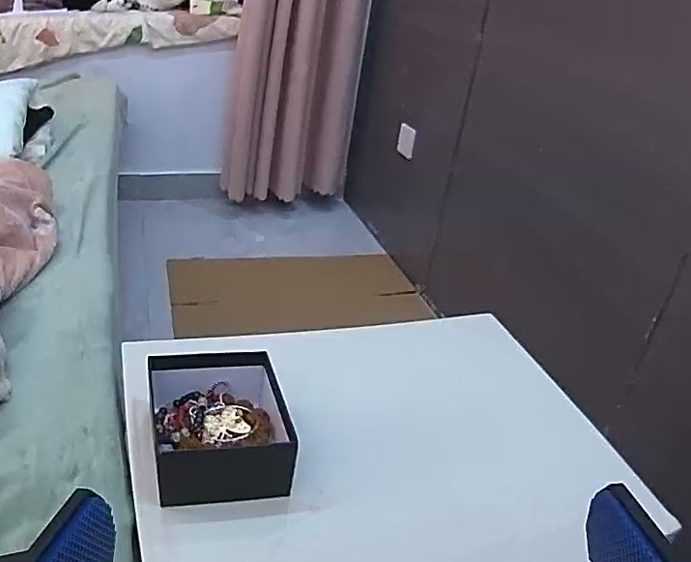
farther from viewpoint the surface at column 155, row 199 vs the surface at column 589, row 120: the surface at column 155, row 199
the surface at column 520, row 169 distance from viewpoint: 125.5 cm
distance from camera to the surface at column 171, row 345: 60.3 cm
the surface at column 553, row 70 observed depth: 112.7 cm
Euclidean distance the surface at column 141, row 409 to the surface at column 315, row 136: 164.9 cm
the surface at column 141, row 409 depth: 50.9 cm
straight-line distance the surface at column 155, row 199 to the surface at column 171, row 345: 157.3 cm
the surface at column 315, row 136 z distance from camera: 203.5 cm
